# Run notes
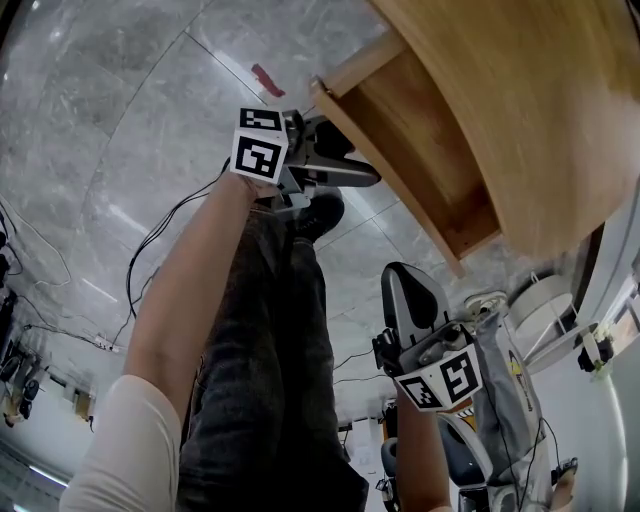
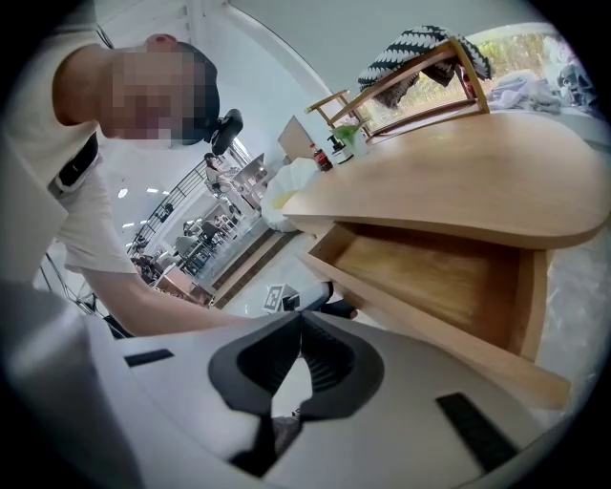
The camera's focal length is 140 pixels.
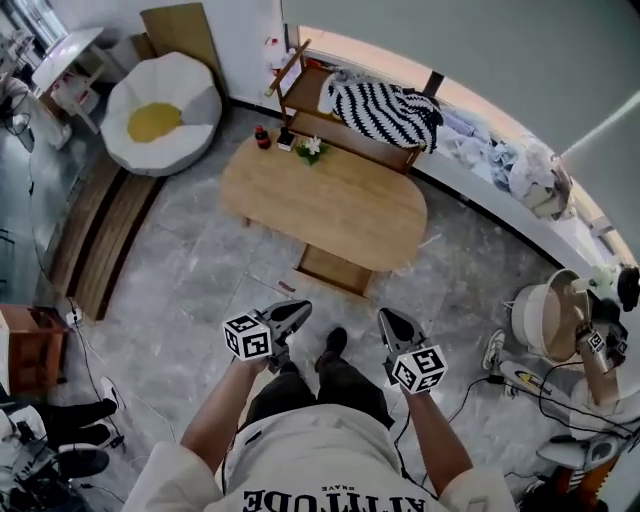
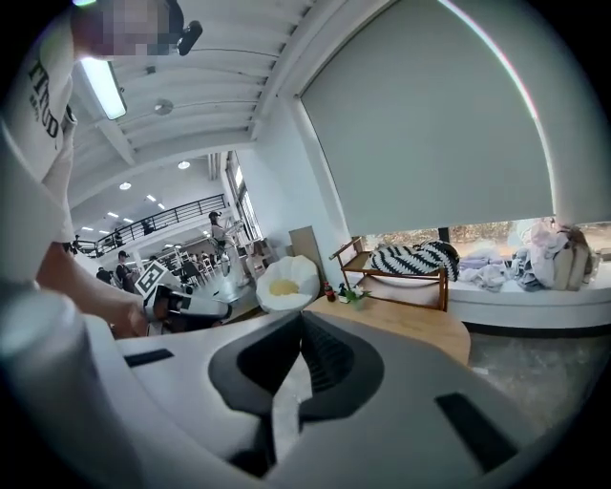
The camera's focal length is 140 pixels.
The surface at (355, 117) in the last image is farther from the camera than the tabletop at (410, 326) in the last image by 0.46 meters.
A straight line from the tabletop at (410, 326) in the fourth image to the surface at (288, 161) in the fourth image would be 1.96 meters long.
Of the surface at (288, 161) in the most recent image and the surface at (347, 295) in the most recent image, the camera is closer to the surface at (347, 295) in the most recent image.
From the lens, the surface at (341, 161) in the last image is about 1.33 meters away.
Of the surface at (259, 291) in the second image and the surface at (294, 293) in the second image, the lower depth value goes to the surface at (294, 293) in the second image.
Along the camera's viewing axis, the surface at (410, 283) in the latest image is 0.90 meters out.
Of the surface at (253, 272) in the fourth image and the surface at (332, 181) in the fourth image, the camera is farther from the surface at (253, 272) in the fourth image.
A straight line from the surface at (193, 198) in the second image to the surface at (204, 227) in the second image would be 3.91 meters long.
